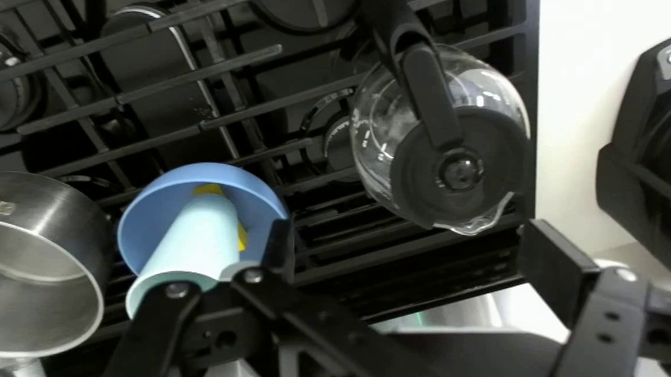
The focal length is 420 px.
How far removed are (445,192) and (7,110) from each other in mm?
420

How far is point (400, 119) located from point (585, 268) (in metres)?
0.22

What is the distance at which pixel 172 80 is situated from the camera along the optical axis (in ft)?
1.29

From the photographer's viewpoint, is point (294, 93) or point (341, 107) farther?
point (341, 107)

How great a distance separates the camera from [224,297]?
0.11 metres

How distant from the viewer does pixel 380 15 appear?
1.037 feet

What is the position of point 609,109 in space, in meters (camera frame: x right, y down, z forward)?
(0.334, -0.097, 0.521)

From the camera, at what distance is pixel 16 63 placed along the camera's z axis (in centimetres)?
39.3

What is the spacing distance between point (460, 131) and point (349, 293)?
0.39 metres

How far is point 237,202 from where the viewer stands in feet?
1.55

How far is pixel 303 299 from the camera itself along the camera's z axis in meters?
0.10

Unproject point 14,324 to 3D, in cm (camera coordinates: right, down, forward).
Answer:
(-35.6, 15.1, 46.6)

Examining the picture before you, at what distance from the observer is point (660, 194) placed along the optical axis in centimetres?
44.6

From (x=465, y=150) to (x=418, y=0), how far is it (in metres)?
0.16

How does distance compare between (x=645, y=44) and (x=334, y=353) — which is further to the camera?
(x=645, y=44)

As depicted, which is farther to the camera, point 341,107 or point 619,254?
point 619,254

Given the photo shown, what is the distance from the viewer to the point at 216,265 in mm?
336

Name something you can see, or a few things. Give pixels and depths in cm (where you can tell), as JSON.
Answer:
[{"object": "glass spout", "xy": [476, 226]}, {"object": "black lid", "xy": [490, 165], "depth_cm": 32.2}]
